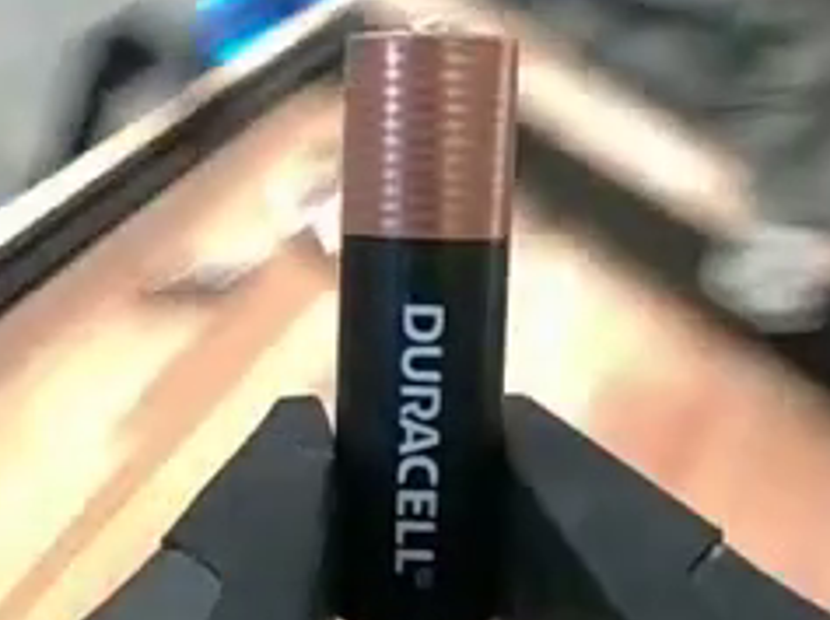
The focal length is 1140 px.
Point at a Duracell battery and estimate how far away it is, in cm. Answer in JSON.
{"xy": [429, 138], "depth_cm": 9.0}
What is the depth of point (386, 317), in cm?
9.1
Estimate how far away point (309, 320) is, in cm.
56.4
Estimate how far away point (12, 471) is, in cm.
44.3
